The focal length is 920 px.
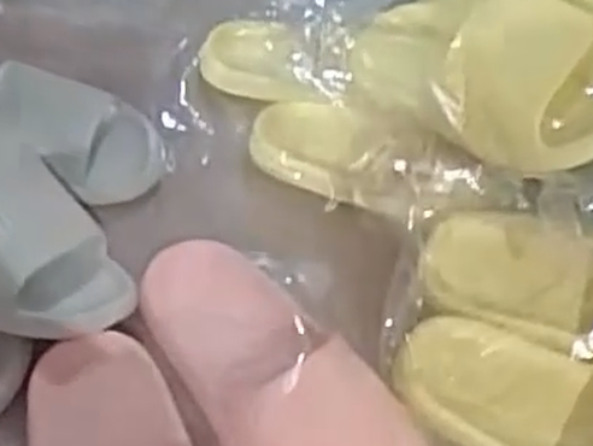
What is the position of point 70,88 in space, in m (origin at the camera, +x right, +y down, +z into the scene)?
(-0.175, -0.104, 0.720)

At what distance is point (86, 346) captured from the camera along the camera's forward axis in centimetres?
57.5

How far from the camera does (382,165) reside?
658 mm

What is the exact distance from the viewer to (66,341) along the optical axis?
1.872 feet

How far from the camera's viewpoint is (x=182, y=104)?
75.8 centimetres

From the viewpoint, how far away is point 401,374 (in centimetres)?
54.6

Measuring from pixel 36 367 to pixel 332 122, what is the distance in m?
0.283

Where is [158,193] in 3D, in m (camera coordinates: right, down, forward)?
(-0.101, -0.022, 0.676)

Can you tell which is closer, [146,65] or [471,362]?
[471,362]

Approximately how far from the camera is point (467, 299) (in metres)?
0.629

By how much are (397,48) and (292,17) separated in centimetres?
15.4

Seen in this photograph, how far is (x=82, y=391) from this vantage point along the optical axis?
56.4cm

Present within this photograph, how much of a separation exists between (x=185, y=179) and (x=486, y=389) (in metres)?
0.263

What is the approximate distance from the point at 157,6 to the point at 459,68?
1.341 feet

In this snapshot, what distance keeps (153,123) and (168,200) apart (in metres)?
0.086

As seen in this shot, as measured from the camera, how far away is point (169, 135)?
2.398 ft

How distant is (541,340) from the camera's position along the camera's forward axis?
23.03 inches

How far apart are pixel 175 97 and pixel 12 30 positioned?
7.64 inches

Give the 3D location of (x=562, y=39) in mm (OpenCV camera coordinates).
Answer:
(153, -106, 528)

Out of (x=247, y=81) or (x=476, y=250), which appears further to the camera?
(x=247, y=81)

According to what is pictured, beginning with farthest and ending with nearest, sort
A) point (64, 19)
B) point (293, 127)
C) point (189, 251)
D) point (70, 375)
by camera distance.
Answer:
point (64, 19), point (293, 127), point (189, 251), point (70, 375)

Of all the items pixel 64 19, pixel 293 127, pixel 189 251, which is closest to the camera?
pixel 189 251

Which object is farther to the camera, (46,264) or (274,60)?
(274,60)
